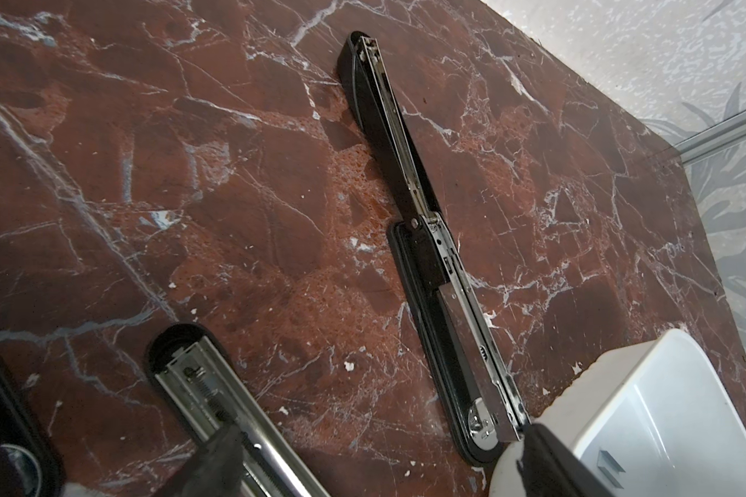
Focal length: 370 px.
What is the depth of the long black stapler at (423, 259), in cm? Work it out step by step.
Physical size ≈ 28.3 cm
Opposite edges: (340, 55), (501, 451)
Size in the image = √((501 - 340)² + (451 - 55)²) = 427 px
Distance from the camera = focal length × physical size / size in the image = 370 × 28.3 / 427 = 24.5 cm
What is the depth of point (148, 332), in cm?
17.0
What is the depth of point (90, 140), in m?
0.183
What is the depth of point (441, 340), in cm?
24.5
